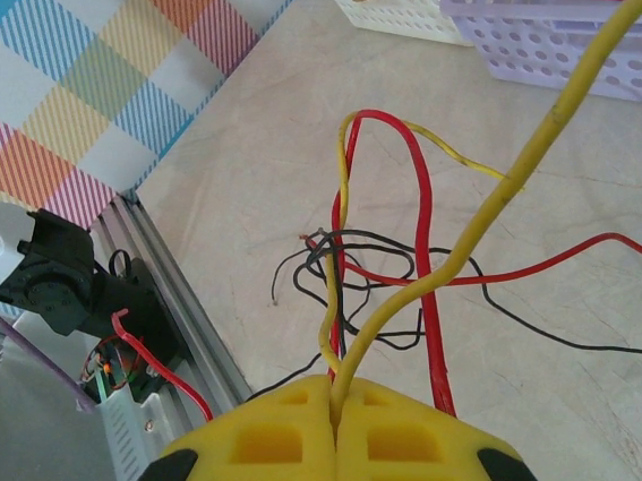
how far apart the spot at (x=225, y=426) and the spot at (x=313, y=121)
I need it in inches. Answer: 17.4
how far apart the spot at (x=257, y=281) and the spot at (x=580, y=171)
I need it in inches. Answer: 10.7
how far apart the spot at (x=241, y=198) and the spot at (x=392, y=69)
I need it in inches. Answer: 8.3
